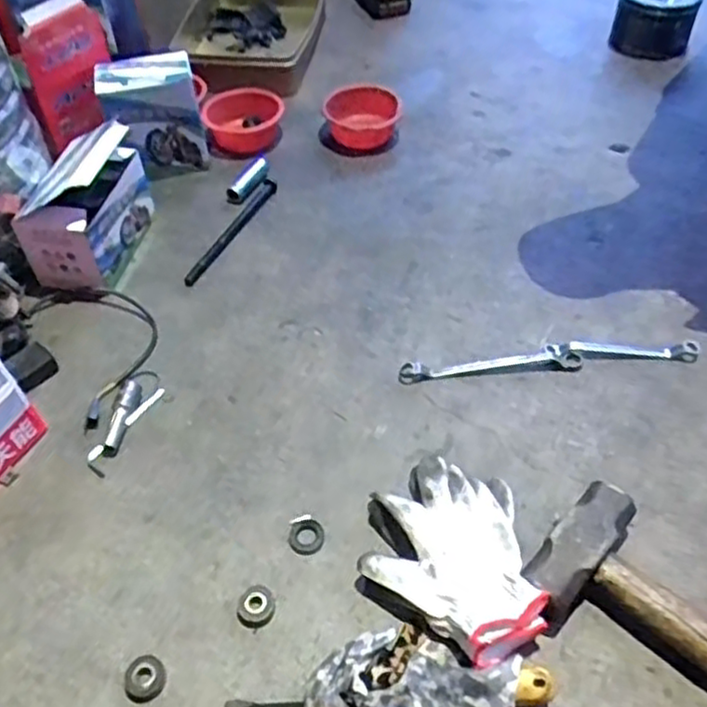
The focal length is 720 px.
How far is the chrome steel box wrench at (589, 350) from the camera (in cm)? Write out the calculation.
Edge pixels: (546, 351), (700, 350)
True size across the line of sight ≈ 16.6 cm
Apparent size = sqrt((700 - 546)^2 + (351 - 350)^2) = 154 px
Distance = focal length * true size / apparent size = 720 * 16.6 / 154 = 77.6 cm
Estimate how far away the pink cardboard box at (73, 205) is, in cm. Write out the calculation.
Edge pixels: (137, 150), (39, 284)
True size across the line of sight ≈ 20.2 cm
Apparent size = sqrt((137 - 39)^2 + (284 - 150)^2) = 166 px
Distance = focal length * true size / apparent size = 720 * 20.2 / 166 = 87.6 cm
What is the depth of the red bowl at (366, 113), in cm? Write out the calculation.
Edge pixels: (322, 112), (401, 112)
True size across the line of sight ≈ 11.7 cm
Apparent size = 401 - 322 = 79 px
Distance = focal length * true size / apparent size = 720 * 11.7 / 79 = 106.6 cm
